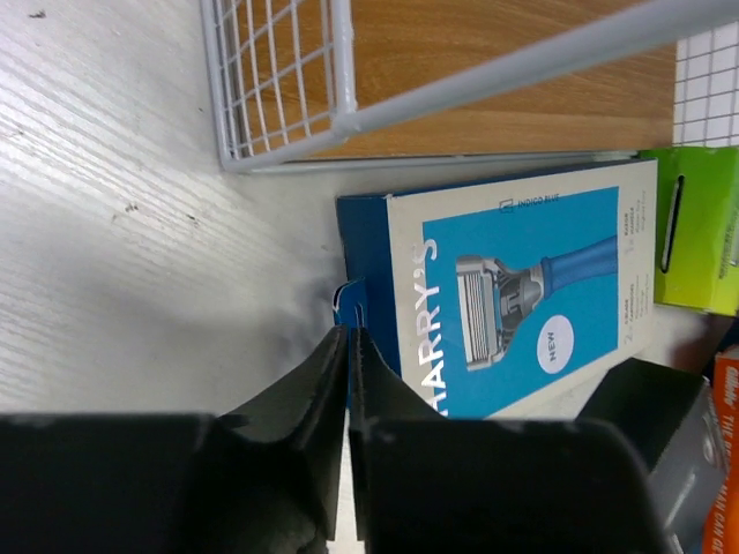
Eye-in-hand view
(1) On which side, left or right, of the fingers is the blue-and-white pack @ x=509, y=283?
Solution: right
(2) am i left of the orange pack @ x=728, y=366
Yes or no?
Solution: yes
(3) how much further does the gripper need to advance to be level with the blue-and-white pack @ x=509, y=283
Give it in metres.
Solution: 0.043
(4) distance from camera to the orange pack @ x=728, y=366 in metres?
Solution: 0.321
